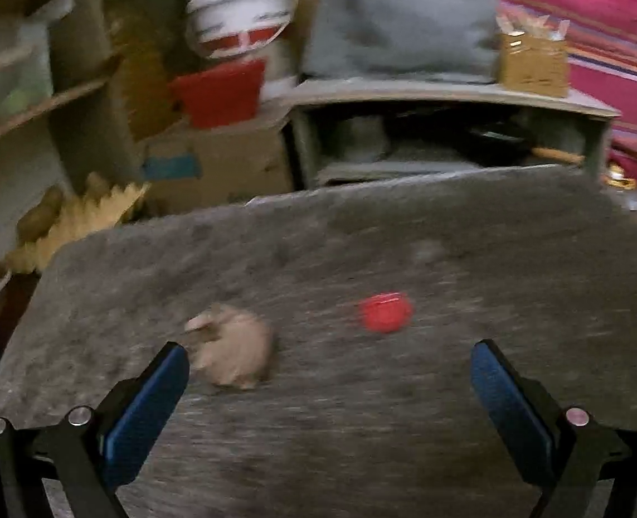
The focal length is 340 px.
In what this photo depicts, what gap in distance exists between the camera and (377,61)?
2.356ft

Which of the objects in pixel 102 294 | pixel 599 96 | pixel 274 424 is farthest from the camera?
pixel 599 96

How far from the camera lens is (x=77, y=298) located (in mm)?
296

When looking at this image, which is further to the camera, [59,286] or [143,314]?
[59,286]

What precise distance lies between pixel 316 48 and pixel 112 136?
55.4 cm

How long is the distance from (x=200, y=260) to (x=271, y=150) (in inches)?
14.18

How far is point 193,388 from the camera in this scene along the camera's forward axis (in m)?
0.21

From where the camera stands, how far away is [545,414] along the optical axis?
0.06m

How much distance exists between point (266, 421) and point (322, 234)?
0.18 metres

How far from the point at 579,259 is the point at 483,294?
0.11 m

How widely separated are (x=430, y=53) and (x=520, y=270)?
2.005 feet

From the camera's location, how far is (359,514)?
0.451 ft

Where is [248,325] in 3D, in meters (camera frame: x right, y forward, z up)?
(-0.044, 0.211, -0.042)

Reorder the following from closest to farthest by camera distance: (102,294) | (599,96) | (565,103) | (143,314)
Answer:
(143,314)
(102,294)
(565,103)
(599,96)

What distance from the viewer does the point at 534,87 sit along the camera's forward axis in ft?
1.88

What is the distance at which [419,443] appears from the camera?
0.16 metres

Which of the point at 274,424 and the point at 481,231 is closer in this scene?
the point at 274,424

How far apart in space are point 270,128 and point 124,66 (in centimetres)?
42.1

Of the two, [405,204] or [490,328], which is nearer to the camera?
[490,328]

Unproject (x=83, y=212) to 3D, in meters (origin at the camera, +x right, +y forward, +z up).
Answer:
(-0.525, 0.632, 0.098)

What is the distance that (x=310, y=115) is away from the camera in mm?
745

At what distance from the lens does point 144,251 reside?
33.8cm

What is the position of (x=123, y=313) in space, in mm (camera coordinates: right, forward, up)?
(-177, 274, -50)
